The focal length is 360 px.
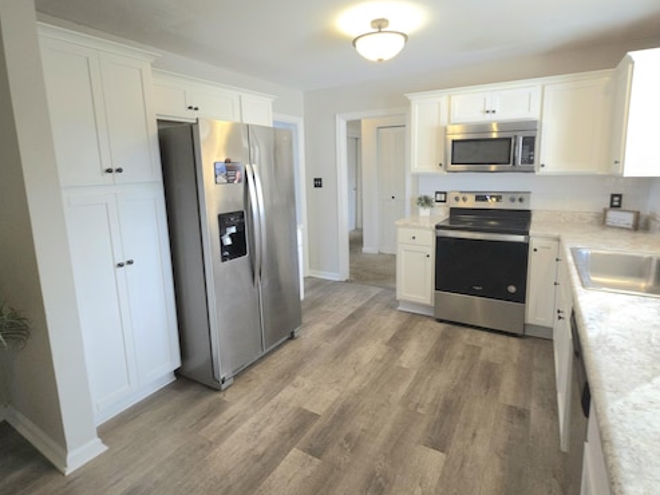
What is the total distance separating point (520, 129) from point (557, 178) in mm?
627

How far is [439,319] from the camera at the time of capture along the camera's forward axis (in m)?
3.32

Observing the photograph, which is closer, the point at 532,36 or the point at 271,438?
the point at 271,438

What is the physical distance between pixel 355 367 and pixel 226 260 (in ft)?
3.95

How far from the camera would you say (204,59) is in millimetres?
3020

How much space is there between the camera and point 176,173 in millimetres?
2334

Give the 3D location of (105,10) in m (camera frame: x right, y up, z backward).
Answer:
(-1.34, 1.43, -2.10)

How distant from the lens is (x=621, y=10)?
2089 mm

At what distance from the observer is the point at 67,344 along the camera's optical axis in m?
1.84

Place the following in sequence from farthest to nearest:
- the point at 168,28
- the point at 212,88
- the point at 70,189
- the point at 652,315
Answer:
the point at 212,88, the point at 168,28, the point at 70,189, the point at 652,315

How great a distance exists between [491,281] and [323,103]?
278 cm

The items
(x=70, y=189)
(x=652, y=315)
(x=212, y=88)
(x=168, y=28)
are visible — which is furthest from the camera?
(x=212, y=88)

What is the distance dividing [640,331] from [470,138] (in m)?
2.29

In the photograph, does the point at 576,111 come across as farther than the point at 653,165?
Yes

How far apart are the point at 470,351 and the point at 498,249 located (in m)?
0.84

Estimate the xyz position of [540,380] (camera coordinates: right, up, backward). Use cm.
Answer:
(141, -88, -241)

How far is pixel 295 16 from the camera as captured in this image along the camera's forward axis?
7.12 feet

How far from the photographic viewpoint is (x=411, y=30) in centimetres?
241

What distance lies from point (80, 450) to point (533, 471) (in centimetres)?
224

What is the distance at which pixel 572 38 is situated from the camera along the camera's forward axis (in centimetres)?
257

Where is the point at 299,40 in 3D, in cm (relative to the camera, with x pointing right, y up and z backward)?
(-23, 156, -259)

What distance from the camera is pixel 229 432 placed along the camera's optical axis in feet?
7.01

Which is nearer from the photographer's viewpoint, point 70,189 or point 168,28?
point 70,189
